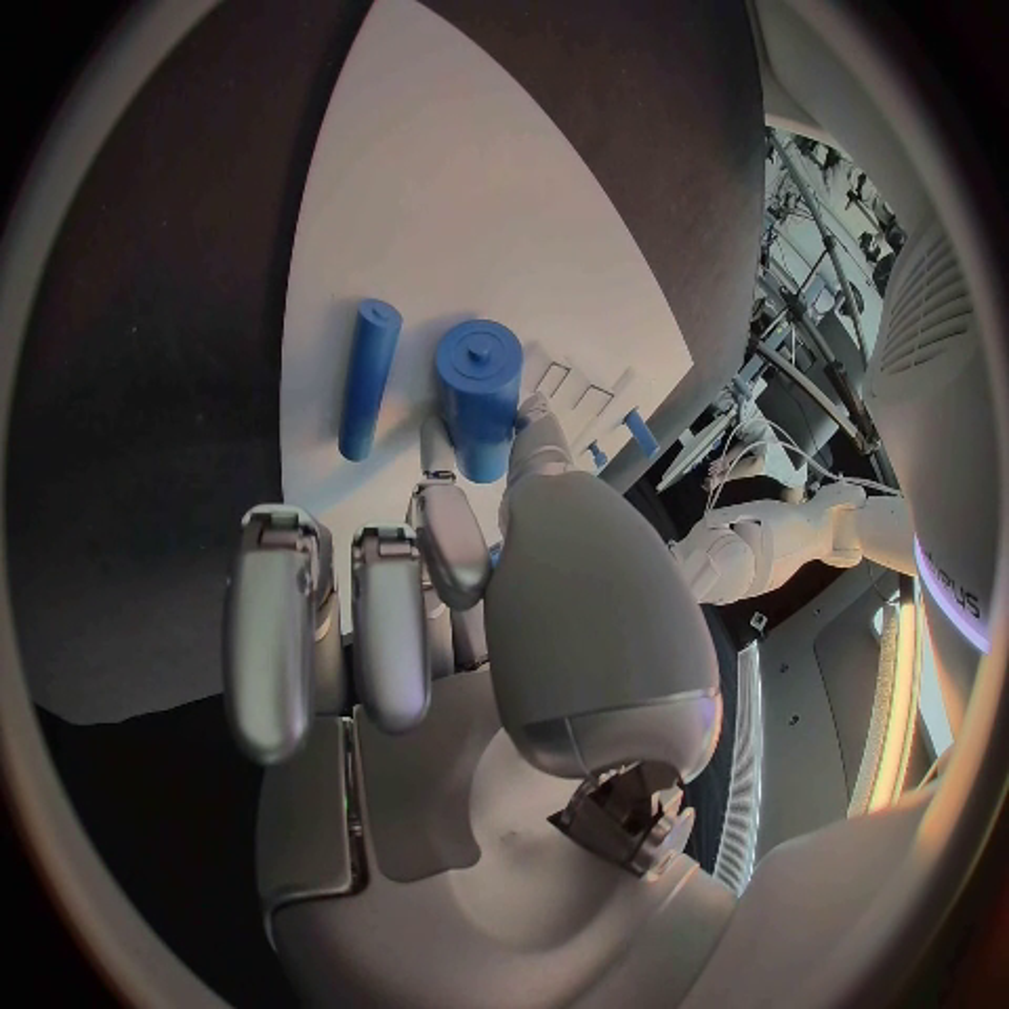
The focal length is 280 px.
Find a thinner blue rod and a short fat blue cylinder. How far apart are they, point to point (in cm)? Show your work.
Thinner blue rod: at (368, 379), depth ≈ 8.2 cm
Short fat blue cylinder: at (482, 394), depth ≈ 9.3 cm
Difference in the image plane ≈ 3.6 cm
Depth difference = 9.3 - 8.2 = 1.1 cm
Straight-line distance = sqrt(difference in the image plane^2 + depth difference^2) = sqrt(3.6^2 + 1.1^2) = 3.8 cm
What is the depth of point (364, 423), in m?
0.09
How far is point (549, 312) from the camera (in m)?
0.12
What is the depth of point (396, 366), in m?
0.10
